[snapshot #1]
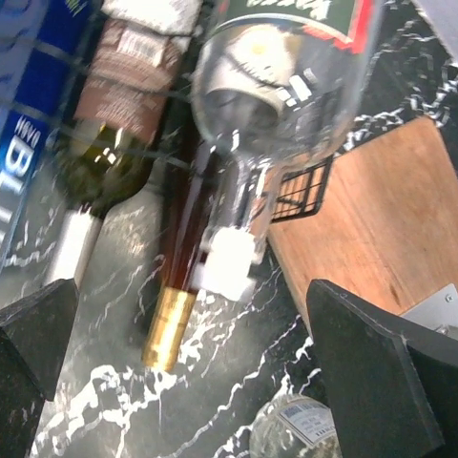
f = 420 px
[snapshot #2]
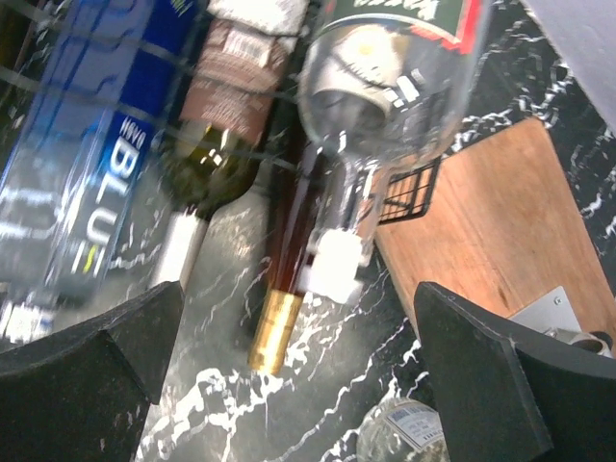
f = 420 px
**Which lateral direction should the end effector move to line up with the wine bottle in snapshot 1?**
left

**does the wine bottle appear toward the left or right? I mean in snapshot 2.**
left

